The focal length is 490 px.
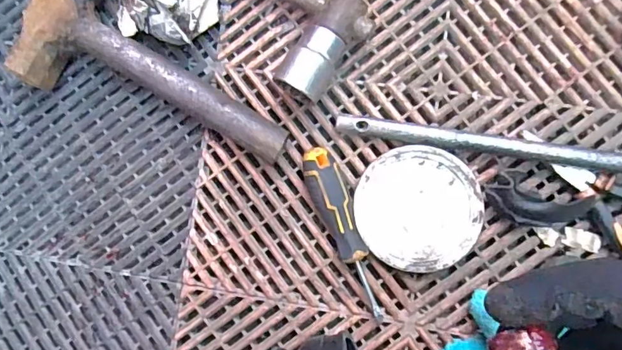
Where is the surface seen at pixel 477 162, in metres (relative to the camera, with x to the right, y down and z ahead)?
(0.140, -0.012, 0.429)

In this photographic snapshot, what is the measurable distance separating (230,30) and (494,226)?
0.291 meters

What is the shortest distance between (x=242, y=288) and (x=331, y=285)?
78mm

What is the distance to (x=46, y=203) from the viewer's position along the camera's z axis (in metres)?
0.446

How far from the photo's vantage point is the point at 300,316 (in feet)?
1.421

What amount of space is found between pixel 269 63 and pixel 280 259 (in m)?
0.178

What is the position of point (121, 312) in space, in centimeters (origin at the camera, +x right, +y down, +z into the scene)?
(-17.3, 12.5, 43.7)

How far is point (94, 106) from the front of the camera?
451 millimetres

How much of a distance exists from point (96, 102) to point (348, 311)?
0.304 metres

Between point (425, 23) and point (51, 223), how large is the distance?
1.283 ft

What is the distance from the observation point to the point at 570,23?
16.91 inches

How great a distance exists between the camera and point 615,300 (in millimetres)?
192

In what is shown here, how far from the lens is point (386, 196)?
1.375ft

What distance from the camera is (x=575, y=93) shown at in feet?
1.406

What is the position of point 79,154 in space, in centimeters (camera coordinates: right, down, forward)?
(-22.1, -2.0, 44.7)

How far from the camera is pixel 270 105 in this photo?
44.1cm

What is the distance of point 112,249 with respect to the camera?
441mm

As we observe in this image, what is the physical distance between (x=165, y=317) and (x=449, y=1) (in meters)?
0.378
